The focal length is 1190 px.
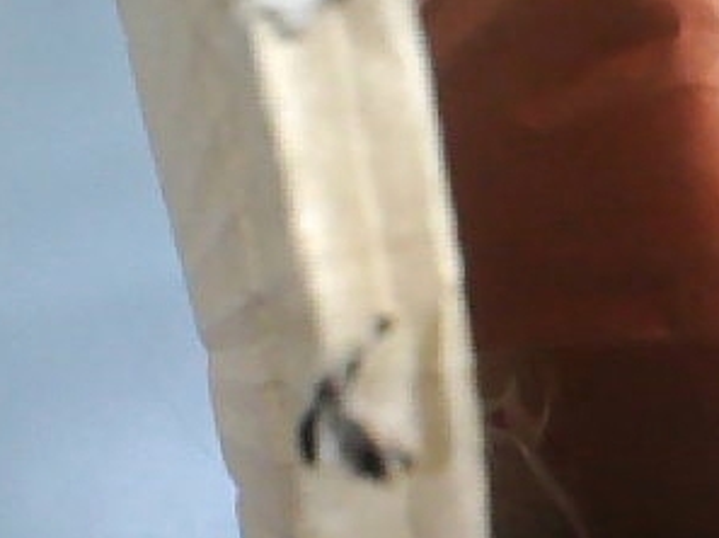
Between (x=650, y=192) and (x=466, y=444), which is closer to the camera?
(x=466, y=444)

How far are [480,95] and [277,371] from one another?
8.3cm

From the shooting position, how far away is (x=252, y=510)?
18.4cm

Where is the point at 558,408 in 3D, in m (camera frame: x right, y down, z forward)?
(0.027, 0.019, 0.158)

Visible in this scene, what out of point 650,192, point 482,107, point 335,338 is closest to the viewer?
point 335,338

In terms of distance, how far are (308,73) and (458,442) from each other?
2.7cm

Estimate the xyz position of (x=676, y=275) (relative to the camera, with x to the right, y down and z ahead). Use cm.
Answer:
(2.9, 0.1, 11.1)

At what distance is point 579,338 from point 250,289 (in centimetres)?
5.3

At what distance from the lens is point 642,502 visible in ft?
0.44

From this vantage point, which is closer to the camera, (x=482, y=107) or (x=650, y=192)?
(x=650, y=192)

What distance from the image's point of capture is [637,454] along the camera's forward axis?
13.0 cm

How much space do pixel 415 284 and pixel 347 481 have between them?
1.4cm

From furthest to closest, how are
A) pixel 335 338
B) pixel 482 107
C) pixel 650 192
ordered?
pixel 482 107
pixel 650 192
pixel 335 338

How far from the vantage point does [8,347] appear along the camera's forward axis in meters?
1.08

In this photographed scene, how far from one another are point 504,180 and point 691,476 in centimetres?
5.2

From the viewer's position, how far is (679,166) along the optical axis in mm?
107

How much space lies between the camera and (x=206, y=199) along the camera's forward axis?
13.2 cm

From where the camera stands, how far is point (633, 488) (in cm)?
13.6

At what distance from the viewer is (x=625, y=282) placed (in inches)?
4.74

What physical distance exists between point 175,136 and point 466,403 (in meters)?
0.09

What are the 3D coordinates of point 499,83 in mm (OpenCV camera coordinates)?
(18, -23, 151)

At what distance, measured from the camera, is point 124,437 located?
1066 mm

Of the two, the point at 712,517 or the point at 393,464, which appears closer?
the point at 393,464
